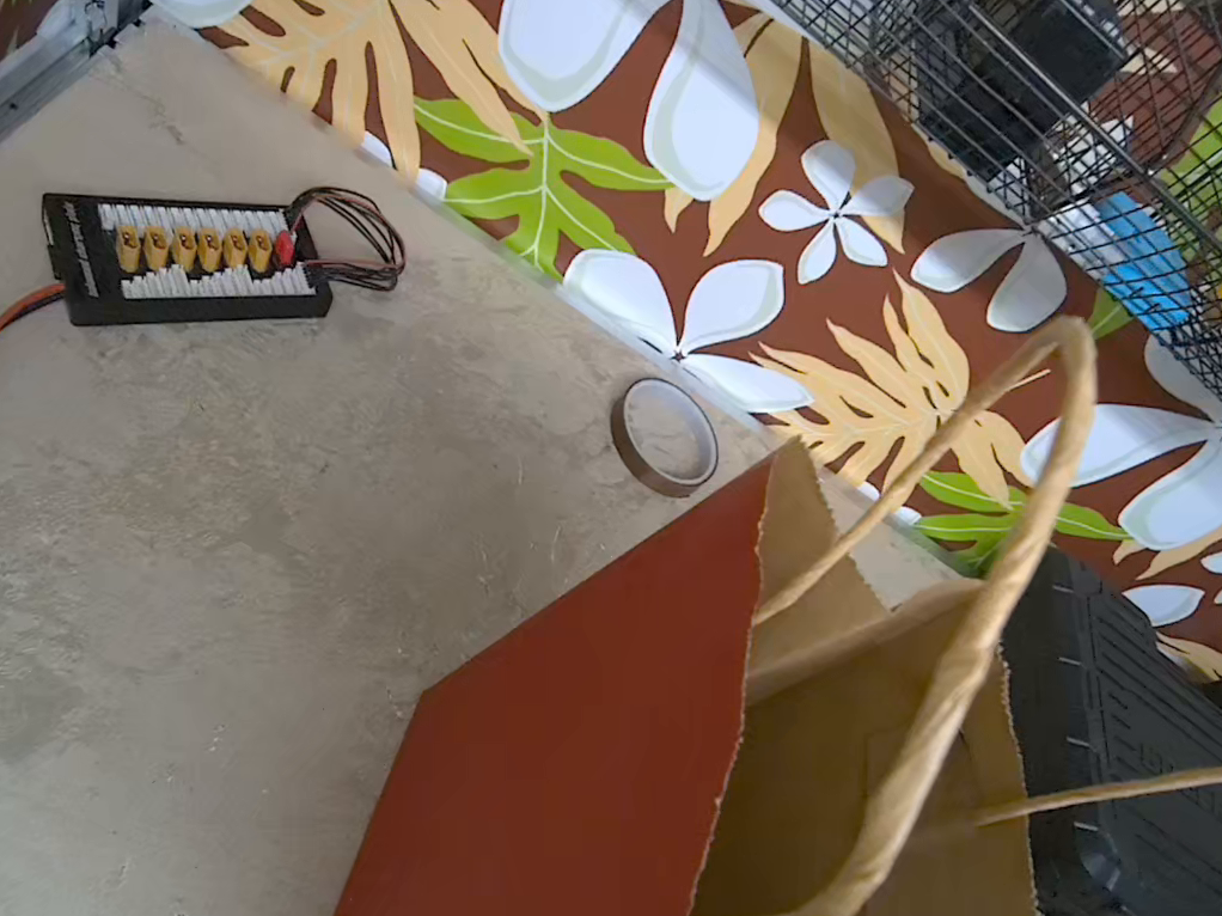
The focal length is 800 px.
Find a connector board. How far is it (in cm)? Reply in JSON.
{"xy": [156, 260], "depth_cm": 43.5}
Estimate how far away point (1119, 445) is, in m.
0.64
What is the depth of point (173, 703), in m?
0.37
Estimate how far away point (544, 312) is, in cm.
59.9
